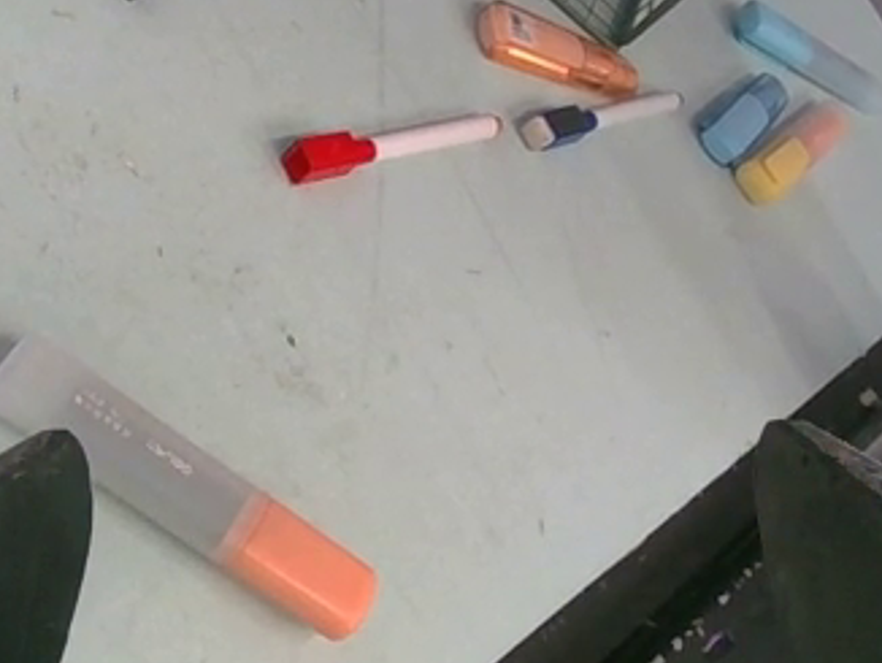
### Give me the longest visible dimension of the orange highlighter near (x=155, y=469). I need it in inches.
4.6

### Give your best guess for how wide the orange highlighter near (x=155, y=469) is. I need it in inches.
0.9

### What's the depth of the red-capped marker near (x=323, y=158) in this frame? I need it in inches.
15.3

